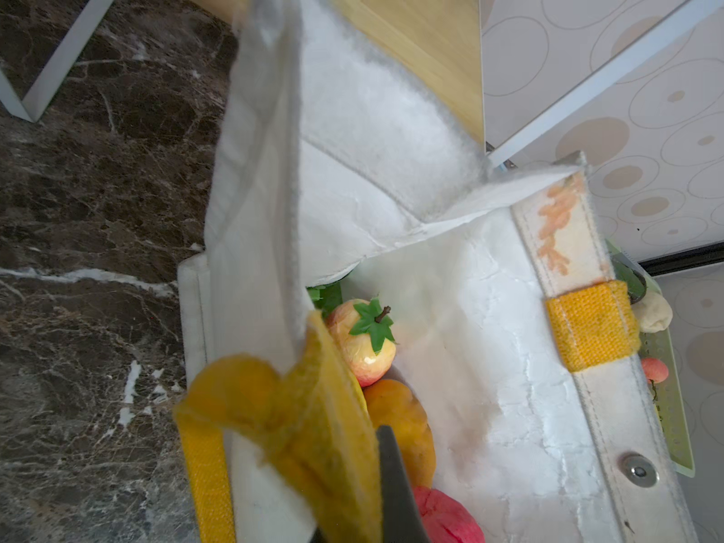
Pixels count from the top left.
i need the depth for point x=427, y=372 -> The depth is 22.4 cm.
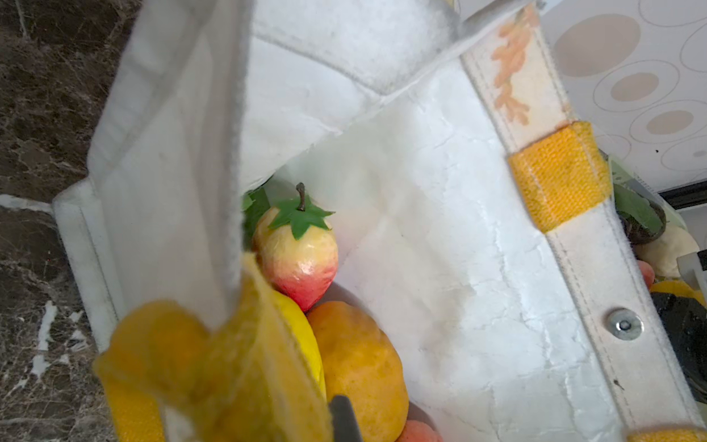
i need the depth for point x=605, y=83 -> The depth is 62.3 cm.
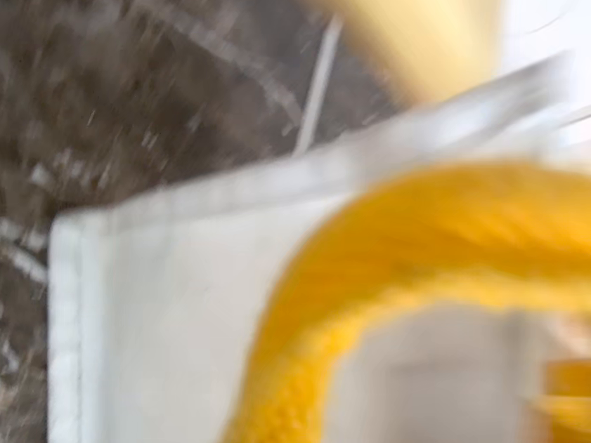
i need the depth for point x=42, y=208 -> The depth is 25.5 cm.
